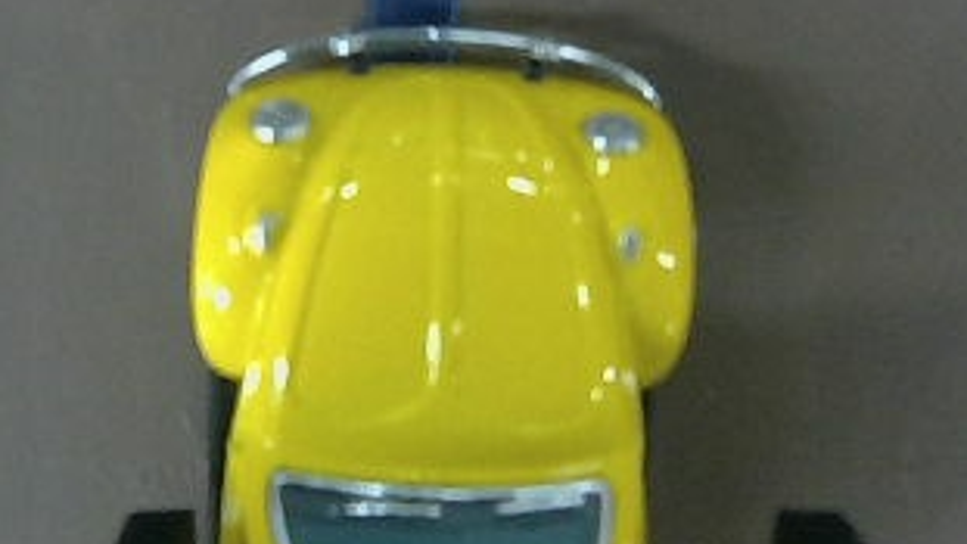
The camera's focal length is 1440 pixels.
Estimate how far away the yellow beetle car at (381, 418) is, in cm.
12.9
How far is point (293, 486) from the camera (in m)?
0.125
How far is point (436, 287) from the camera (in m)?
0.127
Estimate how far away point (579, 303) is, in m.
0.127
